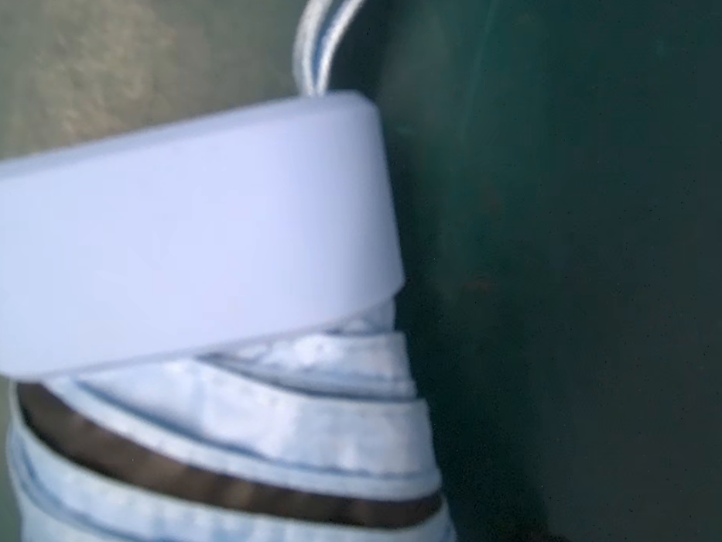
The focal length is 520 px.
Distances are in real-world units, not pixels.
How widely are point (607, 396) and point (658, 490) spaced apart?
2.0 centimetres

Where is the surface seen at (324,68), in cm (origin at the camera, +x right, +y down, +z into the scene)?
(-0.6, -2.7, 7.5)

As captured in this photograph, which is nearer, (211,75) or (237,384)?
(237,384)

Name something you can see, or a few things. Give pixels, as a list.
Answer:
- pale-blue folded fabric umbrella (225,493)

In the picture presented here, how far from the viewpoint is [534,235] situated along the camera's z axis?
0.278ft

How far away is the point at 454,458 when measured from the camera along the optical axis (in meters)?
0.091

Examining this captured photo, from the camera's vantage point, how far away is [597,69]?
8.1cm

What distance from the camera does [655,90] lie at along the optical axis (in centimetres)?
8.2

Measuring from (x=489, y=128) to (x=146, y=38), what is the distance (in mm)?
51

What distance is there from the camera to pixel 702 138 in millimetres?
84

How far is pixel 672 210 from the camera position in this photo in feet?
0.280

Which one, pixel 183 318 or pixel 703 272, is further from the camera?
pixel 703 272

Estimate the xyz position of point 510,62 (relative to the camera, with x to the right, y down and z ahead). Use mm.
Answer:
(21, -28, 79)

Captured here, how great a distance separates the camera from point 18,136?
74 mm

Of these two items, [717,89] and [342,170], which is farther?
[717,89]

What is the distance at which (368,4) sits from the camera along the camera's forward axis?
7.6cm

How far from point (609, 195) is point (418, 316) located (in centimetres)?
3.3

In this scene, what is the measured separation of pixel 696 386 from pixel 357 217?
70mm
